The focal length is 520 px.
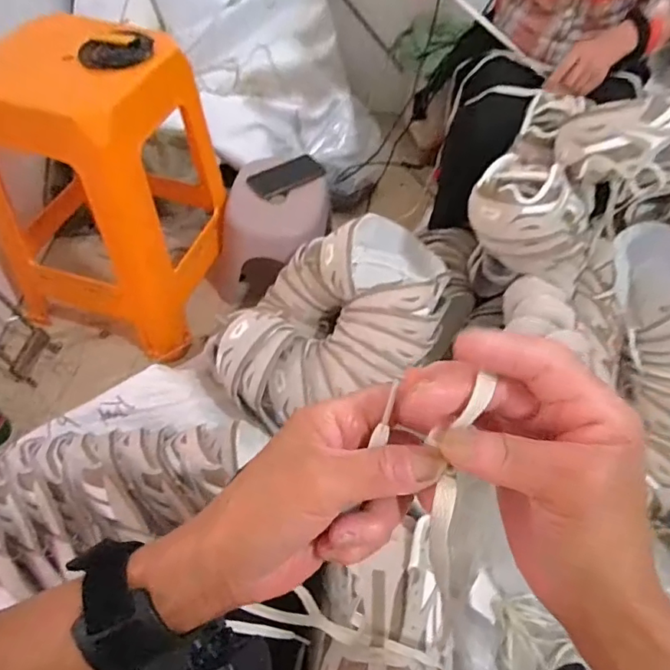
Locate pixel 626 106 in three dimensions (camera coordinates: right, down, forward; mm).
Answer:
(402, -306, 804)

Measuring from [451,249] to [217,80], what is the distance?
0.704m

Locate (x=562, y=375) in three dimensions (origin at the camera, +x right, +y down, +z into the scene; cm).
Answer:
(8.4, 1.6, 19.7)

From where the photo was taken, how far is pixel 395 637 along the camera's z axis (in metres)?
0.403

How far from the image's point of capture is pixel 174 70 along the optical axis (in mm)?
903

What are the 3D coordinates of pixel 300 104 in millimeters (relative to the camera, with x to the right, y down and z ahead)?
(-92, -567, 1426)

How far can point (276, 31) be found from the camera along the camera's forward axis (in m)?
1.355

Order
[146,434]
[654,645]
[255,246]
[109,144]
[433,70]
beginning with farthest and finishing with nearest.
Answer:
[433,70], [255,246], [109,144], [146,434], [654,645]

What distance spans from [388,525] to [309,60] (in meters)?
1.407

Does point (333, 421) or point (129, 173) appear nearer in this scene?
point (333, 421)

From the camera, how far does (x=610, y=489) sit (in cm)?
18.9

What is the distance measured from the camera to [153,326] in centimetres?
97.2

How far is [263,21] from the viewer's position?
1339 millimetres

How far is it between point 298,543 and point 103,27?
38.04 inches

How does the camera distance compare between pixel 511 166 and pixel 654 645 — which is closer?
pixel 654 645

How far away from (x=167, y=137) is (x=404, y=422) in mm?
1171

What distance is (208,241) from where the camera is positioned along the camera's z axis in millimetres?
1069

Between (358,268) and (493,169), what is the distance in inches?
10.42

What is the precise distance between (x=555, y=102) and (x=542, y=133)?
0.195 feet

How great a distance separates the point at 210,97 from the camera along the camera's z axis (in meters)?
1.332

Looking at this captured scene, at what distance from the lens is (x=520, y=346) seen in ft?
0.660

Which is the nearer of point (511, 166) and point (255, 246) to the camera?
point (511, 166)

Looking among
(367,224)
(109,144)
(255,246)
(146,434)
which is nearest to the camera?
(146,434)
